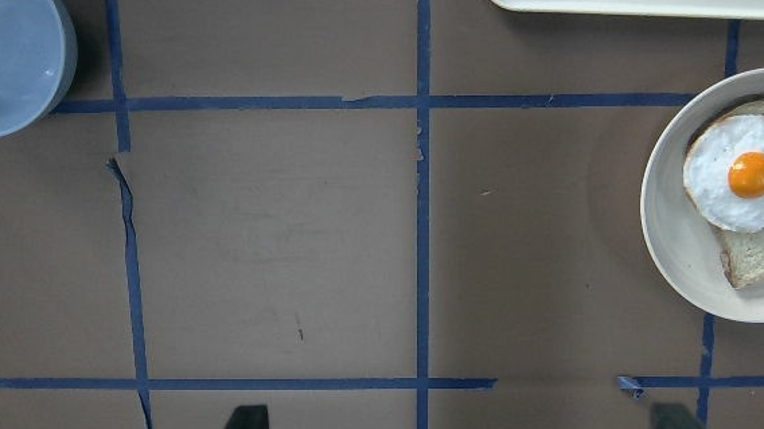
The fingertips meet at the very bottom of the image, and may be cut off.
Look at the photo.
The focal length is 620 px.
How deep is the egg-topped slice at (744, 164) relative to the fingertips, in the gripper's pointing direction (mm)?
313 mm.
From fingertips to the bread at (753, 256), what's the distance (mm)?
425 mm.
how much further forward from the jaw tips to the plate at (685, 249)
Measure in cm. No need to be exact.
34 cm.
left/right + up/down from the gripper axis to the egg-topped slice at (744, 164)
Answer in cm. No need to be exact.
24 cm to the right and 5 cm up.
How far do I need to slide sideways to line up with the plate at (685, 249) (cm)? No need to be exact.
21 cm to the right.
